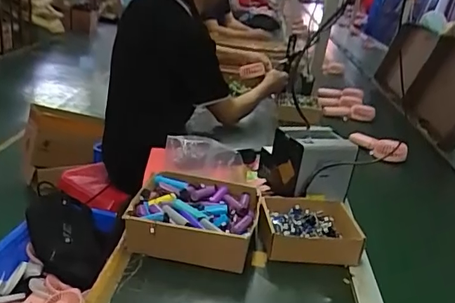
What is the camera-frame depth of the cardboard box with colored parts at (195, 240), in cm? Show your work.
Opposite edges: (126, 210), (252, 234)
Physical size parallel to the image plane ≈ 23.1 cm
Size in the image = √((252 - 126)² + (234 - 210)²) = 128 px
Focal length ≈ 460 px
Distance from the camera = focal length × physical size / size in the image = 460 × 23.1 / 128 = 83.0 cm
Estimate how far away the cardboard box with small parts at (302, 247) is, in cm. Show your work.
Opposite edges: (258, 229), (365, 236)
Physical size parallel to the image plane ≈ 19.8 cm
Size in the image = √((365 - 258)² + (236 - 229)²) = 107 px
Distance from the camera = focal length × physical size / size in the image = 460 × 19.8 / 107 = 85.1 cm
